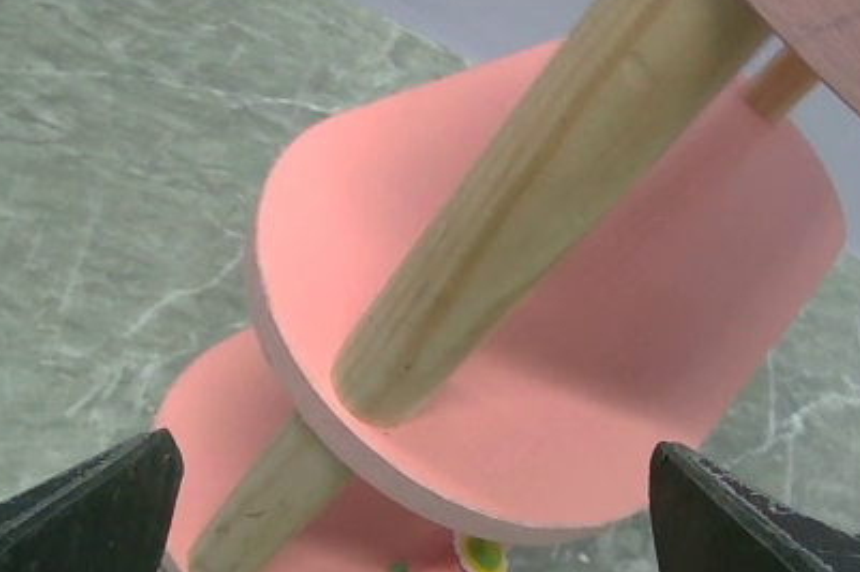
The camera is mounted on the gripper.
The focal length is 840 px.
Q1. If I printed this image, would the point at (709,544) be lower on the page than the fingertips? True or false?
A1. True.

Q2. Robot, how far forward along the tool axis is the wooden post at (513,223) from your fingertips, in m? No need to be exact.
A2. 0.06 metres.

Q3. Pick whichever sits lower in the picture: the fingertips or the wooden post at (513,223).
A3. The fingertips.

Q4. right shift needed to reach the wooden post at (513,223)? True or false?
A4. True.

